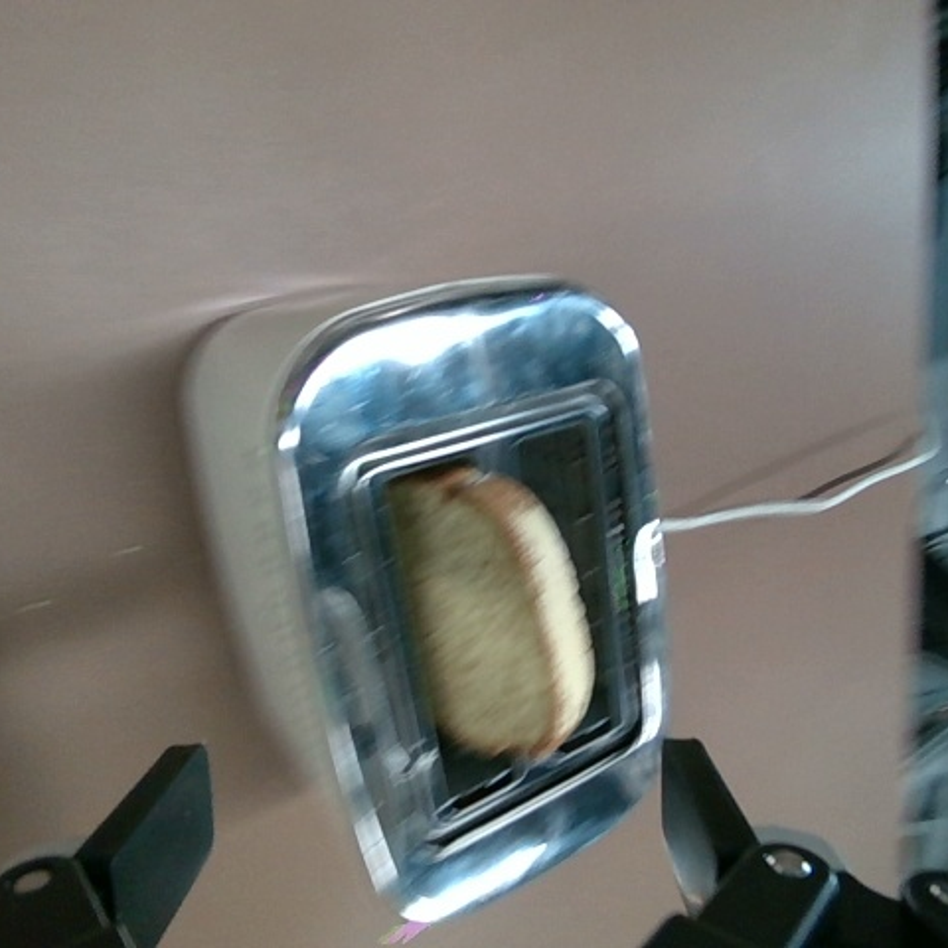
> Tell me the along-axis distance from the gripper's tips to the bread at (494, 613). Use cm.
Approx. 9.5 centimetres.
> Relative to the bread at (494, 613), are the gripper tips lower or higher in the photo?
The gripper tips are lower in the photo.
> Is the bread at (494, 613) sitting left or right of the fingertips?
My answer: right.
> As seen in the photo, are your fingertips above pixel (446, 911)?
Yes.
